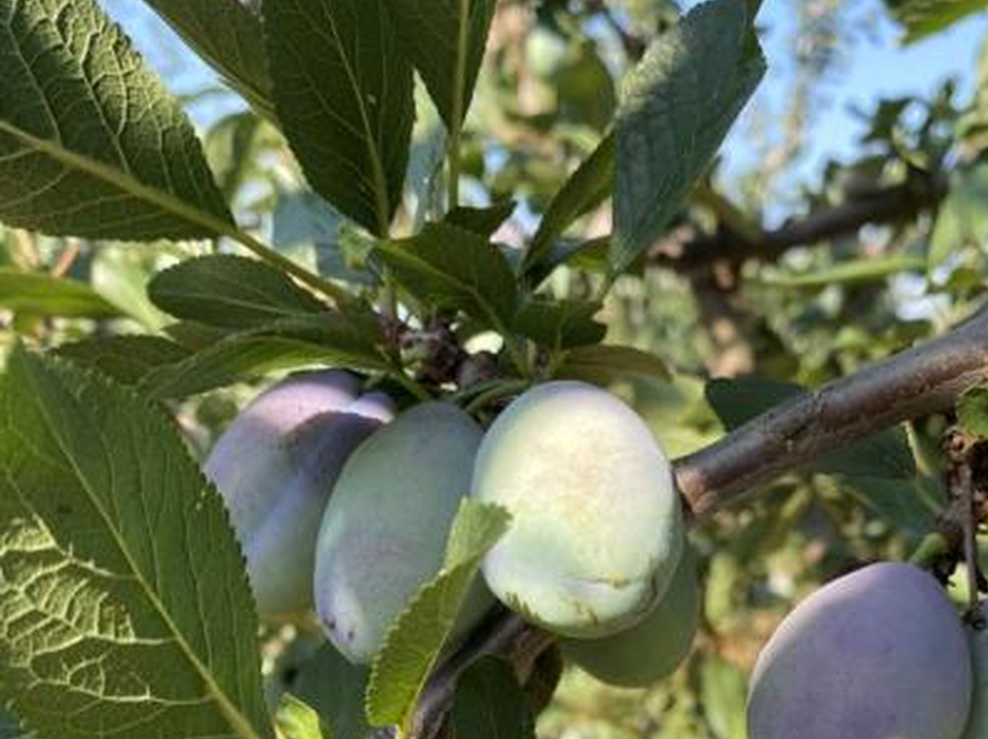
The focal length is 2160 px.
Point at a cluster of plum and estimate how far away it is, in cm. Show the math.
Location: (406, 491)
Edges: (207, 466), (690, 561)
Apparent span = √((690 − 207)² + (561 − 466)²) = 492 px
True span ≈ 8.3 cm
Distance from the camera = focal length × true span ÷ apparent span = 2160 × 8.3 ÷ 492 = 36.4 cm
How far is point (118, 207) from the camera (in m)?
0.386
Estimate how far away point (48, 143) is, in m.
0.366
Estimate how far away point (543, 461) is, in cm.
34.3
